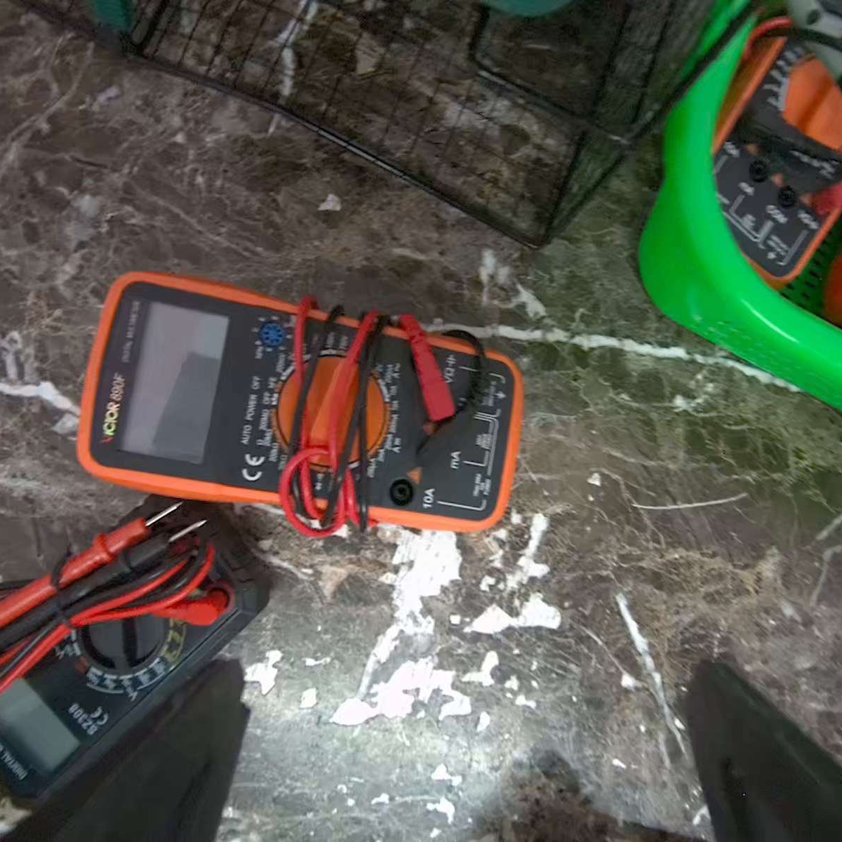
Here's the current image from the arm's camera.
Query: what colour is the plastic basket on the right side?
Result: it's bright green.
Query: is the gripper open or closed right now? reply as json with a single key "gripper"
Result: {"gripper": "open"}
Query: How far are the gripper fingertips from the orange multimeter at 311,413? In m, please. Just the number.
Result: 0.121
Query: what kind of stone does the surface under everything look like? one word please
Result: marble
